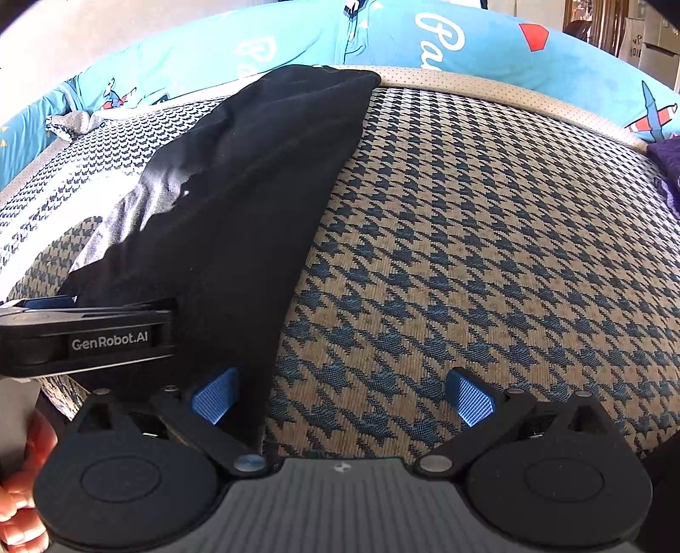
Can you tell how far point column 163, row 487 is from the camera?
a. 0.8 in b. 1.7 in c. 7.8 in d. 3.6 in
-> b. 1.7 in
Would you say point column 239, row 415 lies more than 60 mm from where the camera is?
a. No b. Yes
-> b. Yes
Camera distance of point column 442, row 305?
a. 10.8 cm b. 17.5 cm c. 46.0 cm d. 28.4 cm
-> b. 17.5 cm
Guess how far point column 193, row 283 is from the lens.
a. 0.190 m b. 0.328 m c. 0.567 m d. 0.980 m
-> a. 0.190 m
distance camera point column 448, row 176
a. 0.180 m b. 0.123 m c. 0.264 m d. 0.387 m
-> c. 0.264 m
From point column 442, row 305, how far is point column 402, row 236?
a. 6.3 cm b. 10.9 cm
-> a. 6.3 cm
